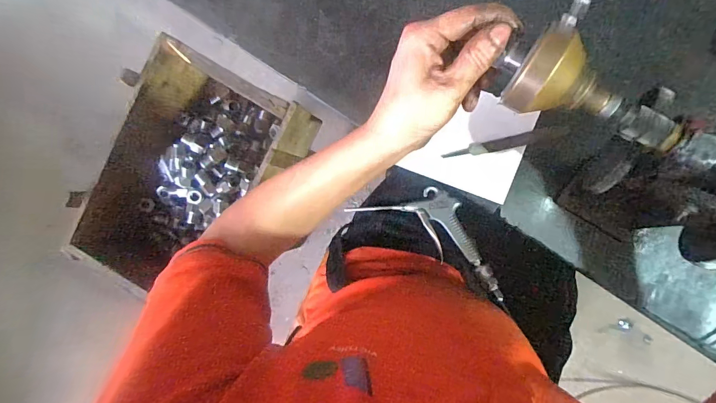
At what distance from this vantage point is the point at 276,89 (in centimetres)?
114.5

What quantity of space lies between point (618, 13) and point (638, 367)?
3.029ft

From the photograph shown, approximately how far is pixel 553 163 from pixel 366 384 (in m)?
0.33

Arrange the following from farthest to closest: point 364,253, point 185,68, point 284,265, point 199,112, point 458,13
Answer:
point 284,265
point 199,112
point 185,68
point 364,253
point 458,13

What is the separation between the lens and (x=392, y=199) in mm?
579

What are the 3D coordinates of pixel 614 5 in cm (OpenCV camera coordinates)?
(27.2, -20.8, 40.6)

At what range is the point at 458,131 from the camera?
430 millimetres

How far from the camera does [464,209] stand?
1.804 feet

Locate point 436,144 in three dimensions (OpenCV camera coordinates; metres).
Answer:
(0.089, -0.065, 0.435)

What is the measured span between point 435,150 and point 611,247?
0.706 ft

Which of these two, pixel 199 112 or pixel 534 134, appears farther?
pixel 199 112

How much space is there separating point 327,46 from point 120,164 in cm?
38.4

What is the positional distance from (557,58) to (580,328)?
0.98 metres

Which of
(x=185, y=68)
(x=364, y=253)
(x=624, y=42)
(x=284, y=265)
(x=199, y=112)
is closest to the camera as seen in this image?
(x=624, y=42)

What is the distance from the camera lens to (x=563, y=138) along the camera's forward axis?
41.6 cm

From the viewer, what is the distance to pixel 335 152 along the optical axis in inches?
12.16

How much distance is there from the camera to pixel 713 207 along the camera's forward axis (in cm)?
27.2

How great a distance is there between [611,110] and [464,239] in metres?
0.31

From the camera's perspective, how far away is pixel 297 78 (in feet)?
1.51

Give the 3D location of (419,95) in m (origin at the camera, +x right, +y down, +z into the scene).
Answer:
(0.042, -0.073, 0.262)

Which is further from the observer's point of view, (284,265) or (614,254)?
(284,265)

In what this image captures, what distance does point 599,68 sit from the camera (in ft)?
1.37
